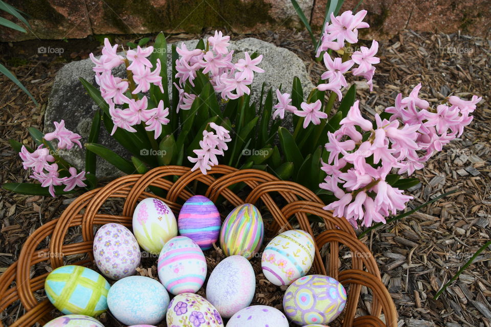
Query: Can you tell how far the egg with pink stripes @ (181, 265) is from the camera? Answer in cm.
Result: approximately 54.4 centimeters
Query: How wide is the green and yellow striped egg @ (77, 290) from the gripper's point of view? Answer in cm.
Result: approximately 4.4 centimeters
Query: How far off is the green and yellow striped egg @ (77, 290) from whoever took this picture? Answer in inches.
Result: approximately 20.6 inches
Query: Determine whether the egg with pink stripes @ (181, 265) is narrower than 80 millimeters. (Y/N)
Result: Y
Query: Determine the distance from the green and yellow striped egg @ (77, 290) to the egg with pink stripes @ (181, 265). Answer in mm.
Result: approximately 94 millimeters
